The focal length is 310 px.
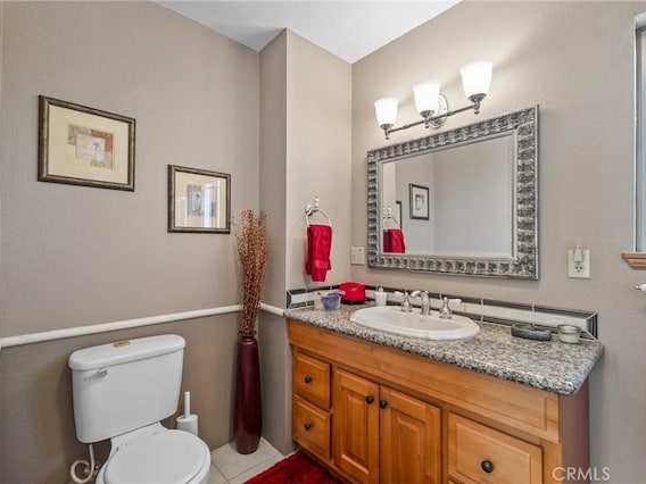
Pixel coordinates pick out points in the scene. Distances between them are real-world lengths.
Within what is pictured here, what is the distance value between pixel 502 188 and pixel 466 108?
1.48ft

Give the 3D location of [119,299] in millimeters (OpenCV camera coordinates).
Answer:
(-1011, 285, 1504)

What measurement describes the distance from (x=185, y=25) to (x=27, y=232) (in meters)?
1.37

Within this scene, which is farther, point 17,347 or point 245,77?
point 245,77

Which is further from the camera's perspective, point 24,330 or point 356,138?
point 356,138

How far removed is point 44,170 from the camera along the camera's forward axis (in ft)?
4.24

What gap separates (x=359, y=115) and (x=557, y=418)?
1.91 meters

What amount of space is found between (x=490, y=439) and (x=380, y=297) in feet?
2.98

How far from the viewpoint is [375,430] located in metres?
1.40

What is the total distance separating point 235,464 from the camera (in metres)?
1.74

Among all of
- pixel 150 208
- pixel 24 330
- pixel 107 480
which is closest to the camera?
pixel 107 480

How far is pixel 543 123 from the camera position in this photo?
1.42 meters

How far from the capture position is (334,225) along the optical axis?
2103mm

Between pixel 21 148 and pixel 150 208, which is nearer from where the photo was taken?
pixel 21 148

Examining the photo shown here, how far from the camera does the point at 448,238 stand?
1.73 meters

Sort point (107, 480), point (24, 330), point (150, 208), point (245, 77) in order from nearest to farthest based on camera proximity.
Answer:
1. point (107, 480)
2. point (24, 330)
3. point (150, 208)
4. point (245, 77)

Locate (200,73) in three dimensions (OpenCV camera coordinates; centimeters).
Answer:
(-72, -99, 180)

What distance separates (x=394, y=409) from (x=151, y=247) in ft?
4.64

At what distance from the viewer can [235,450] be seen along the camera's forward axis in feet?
6.06

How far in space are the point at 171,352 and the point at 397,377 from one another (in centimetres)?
106

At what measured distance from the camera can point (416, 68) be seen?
1.87 m

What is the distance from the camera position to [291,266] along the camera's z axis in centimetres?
185

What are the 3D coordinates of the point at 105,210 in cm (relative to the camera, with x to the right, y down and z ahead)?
(-106, -15, 146)
